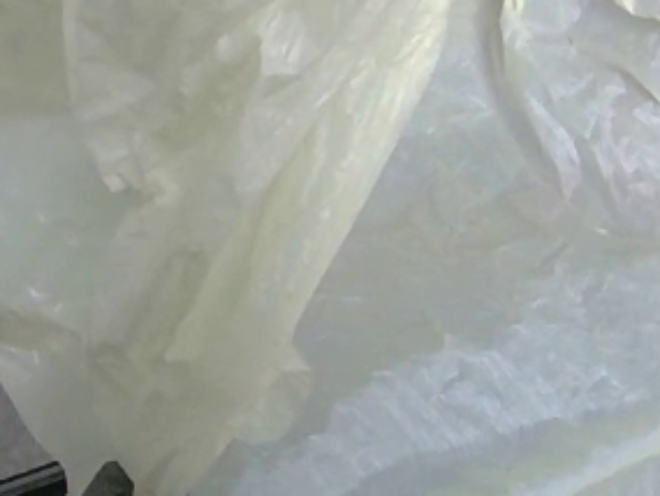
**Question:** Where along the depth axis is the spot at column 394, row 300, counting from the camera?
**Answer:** 0.246m

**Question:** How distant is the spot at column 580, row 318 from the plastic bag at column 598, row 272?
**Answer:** 0.012m

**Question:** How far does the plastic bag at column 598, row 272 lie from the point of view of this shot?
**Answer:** 0.253m

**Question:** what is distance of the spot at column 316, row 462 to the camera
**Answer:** 0.226m

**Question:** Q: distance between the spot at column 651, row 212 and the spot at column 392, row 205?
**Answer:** 0.061m

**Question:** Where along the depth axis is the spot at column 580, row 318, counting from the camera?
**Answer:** 0.250m

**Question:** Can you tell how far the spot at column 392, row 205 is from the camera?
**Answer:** 0.260m

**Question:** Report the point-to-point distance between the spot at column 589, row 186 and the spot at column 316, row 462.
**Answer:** 0.096m

